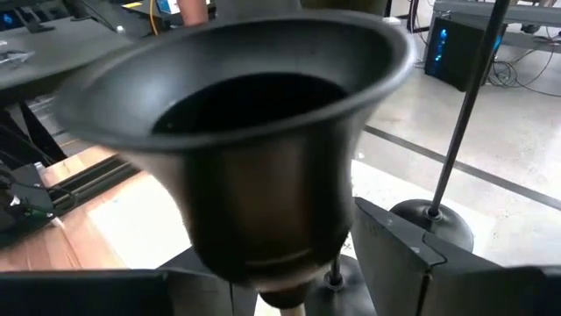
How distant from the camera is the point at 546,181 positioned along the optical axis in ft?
5.071

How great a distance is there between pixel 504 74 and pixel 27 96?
298.9 centimetres

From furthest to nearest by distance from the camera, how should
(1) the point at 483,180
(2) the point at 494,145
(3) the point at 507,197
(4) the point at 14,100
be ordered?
(2) the point at 494,145 > (1) the point at 483,180 > (3) the point at 507,197 > (4) the point at 14,100

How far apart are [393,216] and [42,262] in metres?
0.563

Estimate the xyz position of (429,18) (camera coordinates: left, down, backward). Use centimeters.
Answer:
(-159.8, -156.0, -312.0)

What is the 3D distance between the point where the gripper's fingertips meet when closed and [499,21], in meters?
0.132

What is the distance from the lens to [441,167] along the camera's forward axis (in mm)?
1694

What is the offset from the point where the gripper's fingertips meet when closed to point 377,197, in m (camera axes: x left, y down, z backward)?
(-0.077, 0.019, -0.163)

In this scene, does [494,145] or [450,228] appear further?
[494,145]

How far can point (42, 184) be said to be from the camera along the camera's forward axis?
0.550m

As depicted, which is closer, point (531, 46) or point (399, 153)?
point (399, 153)

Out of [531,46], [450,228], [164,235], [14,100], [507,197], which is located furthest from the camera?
[531,46]

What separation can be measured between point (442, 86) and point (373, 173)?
101.35 inches

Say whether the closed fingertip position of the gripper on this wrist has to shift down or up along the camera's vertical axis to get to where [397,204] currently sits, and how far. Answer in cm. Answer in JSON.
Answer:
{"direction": "down", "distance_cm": 2.3}

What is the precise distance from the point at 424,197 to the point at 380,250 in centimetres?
21.3

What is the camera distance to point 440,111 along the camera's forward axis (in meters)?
2.163

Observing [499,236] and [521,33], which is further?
[521,33]

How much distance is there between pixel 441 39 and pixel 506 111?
805 mm

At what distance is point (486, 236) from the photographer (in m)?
0.236

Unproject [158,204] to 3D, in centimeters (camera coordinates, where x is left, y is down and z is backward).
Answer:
(13.6, 4.8, -29.8)

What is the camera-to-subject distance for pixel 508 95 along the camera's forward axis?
224.2 cm

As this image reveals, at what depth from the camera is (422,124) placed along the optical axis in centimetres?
204.7

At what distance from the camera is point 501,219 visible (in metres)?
1.391

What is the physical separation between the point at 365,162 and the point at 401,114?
659 millimetres

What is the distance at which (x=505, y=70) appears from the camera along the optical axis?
91.44 inches

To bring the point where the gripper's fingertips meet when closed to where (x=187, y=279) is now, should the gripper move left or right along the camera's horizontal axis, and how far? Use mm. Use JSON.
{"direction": "left", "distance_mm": 24}

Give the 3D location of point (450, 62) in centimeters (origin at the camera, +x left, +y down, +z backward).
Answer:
(-139.8, -81.7, -238.2)
